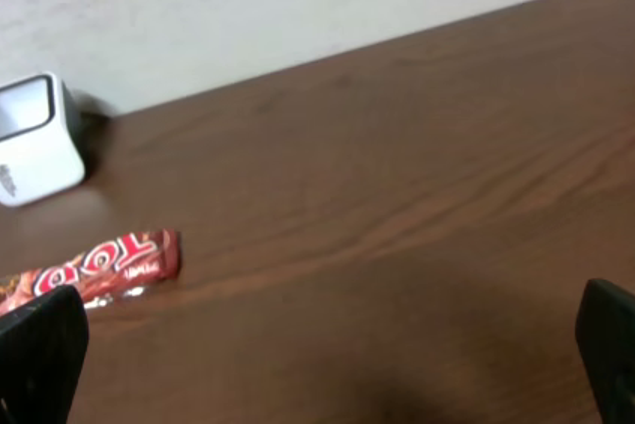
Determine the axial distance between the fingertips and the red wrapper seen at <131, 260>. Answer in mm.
204

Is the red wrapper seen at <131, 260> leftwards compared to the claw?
Yes

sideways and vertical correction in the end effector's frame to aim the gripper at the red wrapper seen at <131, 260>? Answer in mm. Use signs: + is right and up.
(-137, -139)

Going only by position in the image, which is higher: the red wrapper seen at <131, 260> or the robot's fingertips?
The red wrapper seen at <131, 260>

